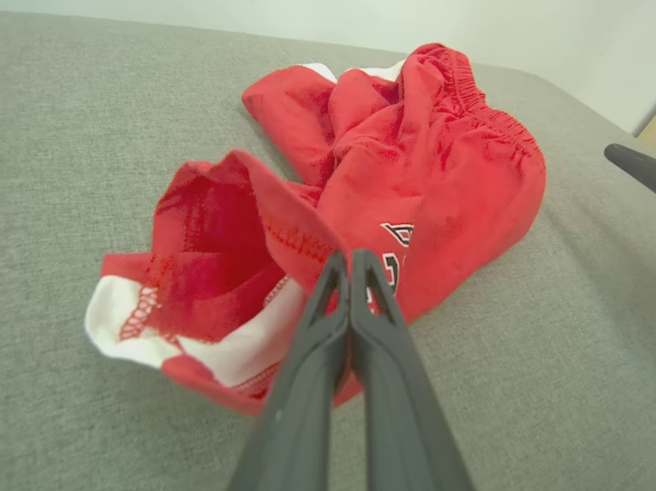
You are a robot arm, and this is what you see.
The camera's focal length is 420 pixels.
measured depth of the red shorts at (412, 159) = 240 millimeters
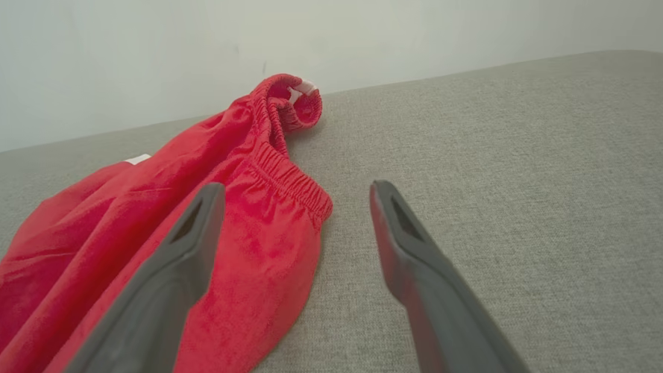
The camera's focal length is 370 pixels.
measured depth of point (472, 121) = 301 millimeters
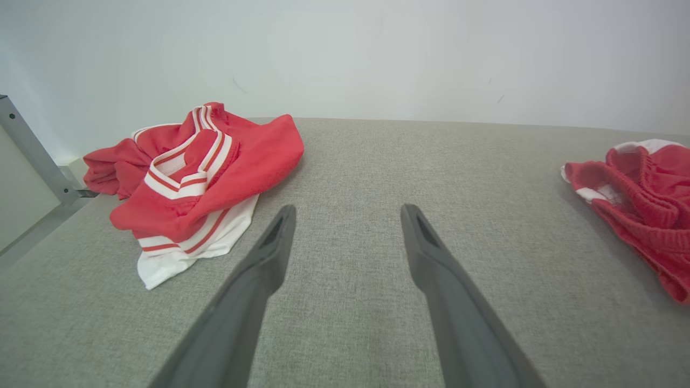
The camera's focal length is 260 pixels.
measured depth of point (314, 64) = 568 millimeters
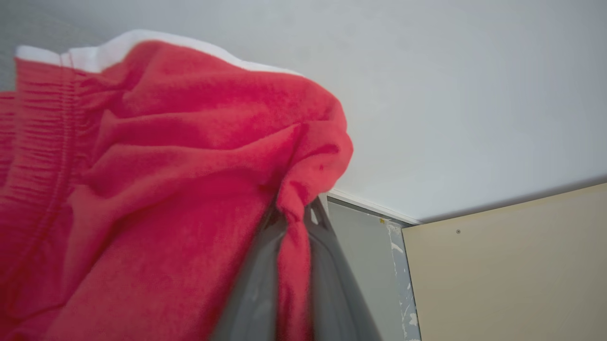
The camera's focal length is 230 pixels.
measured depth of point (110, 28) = 254 millimeters
